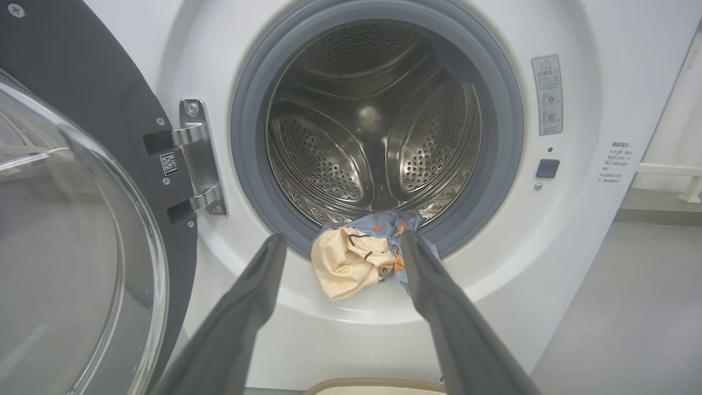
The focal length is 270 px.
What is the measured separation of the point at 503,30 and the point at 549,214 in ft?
0.720

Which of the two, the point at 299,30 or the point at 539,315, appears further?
the point at 539,315

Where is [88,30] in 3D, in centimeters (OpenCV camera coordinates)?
(-18.8, -12.9, 18.2)

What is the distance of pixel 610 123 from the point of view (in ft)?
0.880

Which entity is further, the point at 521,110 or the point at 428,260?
the point at 521,110

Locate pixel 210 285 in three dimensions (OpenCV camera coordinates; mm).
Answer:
(-200, 109, 386)

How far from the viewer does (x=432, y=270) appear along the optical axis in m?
0.082

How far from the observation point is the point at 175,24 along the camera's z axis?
0.255m

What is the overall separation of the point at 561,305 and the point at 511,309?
73 mm

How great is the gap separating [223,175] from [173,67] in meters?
0.124

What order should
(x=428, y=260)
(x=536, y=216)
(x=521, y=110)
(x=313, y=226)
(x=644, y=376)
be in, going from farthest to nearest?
(x=644, y=376), (x=313, y=226), (x=536, y=216), (x=521, y=110), (x=428, y=260)

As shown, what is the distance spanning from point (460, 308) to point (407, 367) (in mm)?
460

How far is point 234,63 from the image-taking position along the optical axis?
0.910 ft

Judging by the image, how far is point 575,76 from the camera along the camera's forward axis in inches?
10.40

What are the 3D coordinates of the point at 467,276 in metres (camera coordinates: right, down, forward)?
(0.167, 0.095, 0.384)

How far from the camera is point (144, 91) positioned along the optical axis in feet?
0.762

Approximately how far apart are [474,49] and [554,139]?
5.45 inches

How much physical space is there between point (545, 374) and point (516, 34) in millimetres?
666

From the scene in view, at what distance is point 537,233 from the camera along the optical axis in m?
0.342

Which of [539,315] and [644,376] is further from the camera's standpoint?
[644,376]

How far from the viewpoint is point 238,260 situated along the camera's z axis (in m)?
0.385

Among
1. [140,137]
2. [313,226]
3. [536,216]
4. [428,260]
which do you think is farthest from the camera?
[313,226]

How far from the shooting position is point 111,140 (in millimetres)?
209
